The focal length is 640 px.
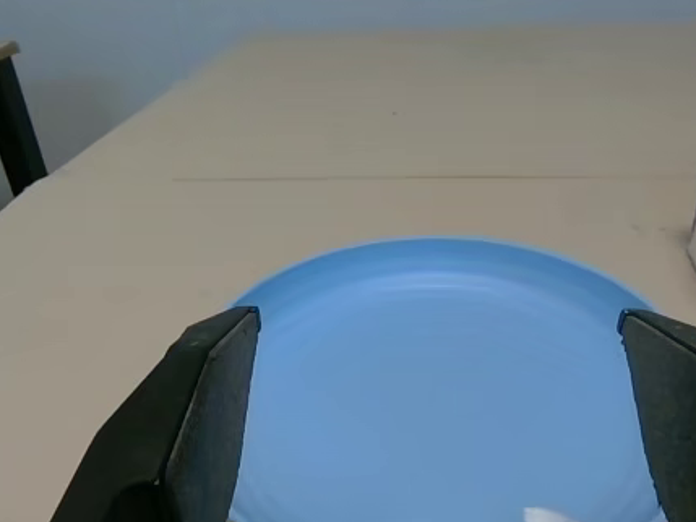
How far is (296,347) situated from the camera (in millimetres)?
274

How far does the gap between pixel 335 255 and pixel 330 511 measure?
13.7 cm

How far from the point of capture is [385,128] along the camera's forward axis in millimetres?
553

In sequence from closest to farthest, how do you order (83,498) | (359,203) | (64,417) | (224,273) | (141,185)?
(83,498) < (64,417) < (224,273) < (359,203) < (141,185)

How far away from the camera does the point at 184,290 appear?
13.31 inches

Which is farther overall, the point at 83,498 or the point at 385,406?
the point at 385,406

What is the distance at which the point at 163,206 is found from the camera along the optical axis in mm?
443

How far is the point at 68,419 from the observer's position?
0.26m

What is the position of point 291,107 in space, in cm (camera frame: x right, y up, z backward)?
(-5.5, 15.1, -63.4)

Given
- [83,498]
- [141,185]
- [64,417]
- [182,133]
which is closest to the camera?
[83,498]

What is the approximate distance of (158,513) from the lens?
0.08 metres

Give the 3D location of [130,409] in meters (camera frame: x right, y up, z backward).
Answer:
(-0.030, -0.020, -0.089)

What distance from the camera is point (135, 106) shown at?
154.5 centimetres

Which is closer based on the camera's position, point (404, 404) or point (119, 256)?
point (404, 404)

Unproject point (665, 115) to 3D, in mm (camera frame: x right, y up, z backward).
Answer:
(271, 123, -527)

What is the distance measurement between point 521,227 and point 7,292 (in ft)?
0.95

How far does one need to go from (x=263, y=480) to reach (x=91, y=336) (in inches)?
5.62

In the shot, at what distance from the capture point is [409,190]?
1.421 feet

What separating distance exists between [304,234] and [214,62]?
21.97 inches

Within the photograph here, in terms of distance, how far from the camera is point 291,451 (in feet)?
0.73

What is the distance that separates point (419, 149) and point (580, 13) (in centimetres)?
95.9

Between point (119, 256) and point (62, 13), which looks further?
point (62, 13)

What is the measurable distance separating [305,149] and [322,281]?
239 mm
